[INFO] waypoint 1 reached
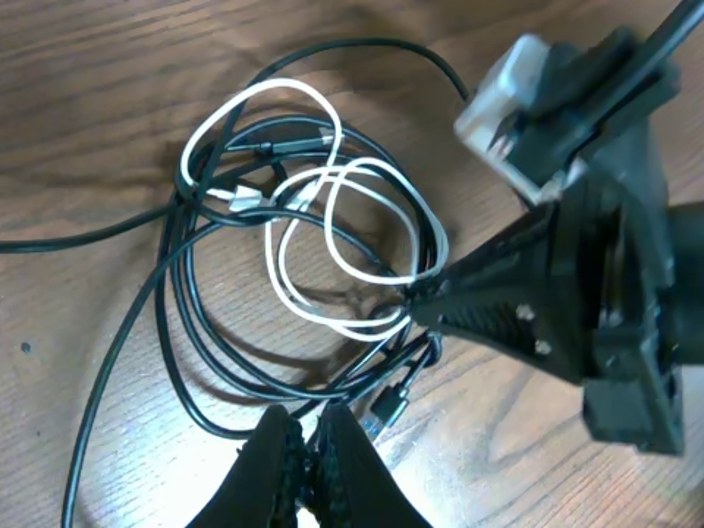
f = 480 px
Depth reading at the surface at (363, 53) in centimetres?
28.5

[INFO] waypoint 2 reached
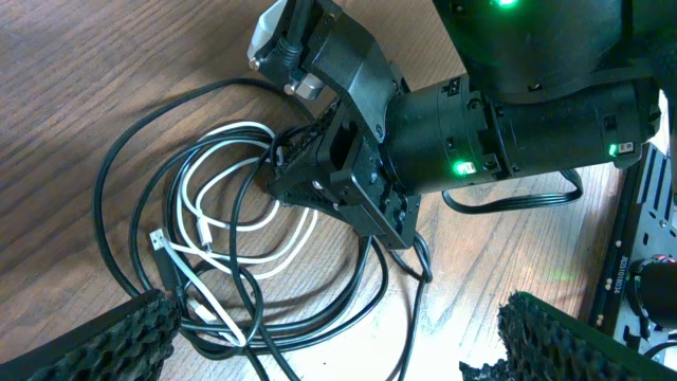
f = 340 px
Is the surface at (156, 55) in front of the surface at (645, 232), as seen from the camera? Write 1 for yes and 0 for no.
1

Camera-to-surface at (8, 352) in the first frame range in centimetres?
20.6

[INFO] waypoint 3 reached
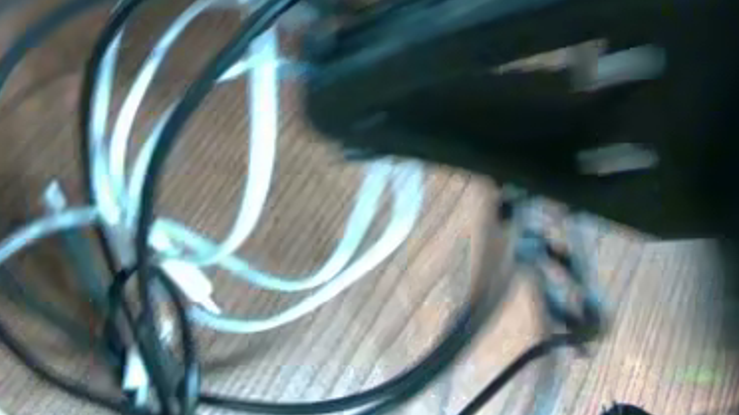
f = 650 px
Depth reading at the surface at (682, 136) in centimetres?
11.3

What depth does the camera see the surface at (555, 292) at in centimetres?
34.5

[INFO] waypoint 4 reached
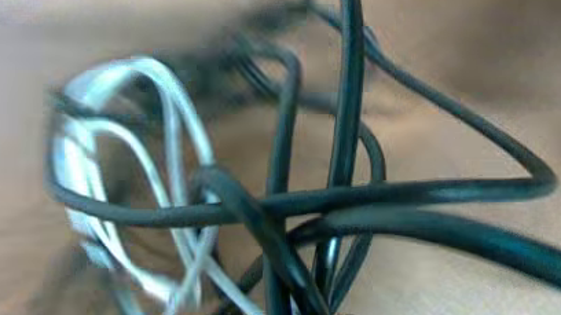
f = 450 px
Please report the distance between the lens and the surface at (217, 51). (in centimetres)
25.0

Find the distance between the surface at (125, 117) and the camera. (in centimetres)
24.5

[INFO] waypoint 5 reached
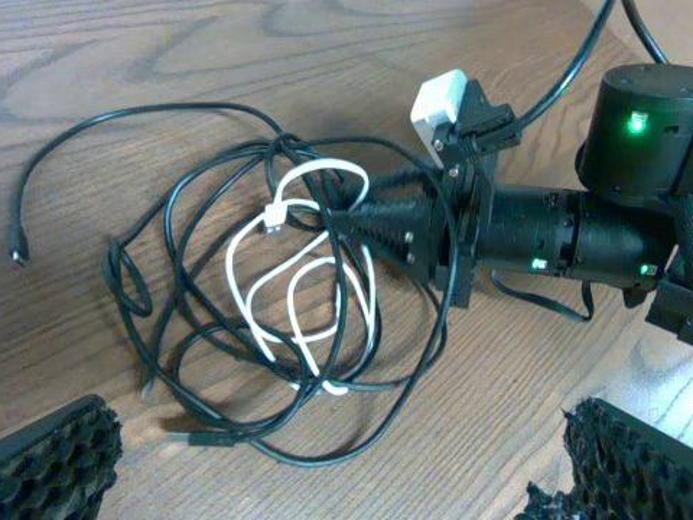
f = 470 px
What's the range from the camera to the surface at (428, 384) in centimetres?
33.2

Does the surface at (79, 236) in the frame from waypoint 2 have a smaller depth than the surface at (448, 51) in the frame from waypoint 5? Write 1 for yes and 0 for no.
1

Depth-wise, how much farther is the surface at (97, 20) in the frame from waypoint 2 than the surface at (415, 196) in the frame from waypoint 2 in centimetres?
4.8

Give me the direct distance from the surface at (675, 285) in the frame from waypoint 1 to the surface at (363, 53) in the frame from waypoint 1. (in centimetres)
20.7

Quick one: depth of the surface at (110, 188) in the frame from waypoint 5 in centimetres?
31.5

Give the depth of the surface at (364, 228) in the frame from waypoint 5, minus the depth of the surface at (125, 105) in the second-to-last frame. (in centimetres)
7.8

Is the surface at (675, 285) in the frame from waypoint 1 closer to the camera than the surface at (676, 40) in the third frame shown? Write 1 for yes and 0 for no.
0

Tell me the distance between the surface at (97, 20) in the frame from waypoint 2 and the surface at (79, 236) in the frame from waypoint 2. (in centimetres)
15.9

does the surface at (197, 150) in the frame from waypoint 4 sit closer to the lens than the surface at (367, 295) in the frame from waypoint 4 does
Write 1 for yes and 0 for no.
0

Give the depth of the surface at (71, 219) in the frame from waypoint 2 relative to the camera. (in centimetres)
21.5

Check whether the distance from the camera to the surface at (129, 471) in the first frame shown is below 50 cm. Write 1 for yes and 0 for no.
1

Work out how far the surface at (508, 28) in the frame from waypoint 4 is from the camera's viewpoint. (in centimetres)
23.2

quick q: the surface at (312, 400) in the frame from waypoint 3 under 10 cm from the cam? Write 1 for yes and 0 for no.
0

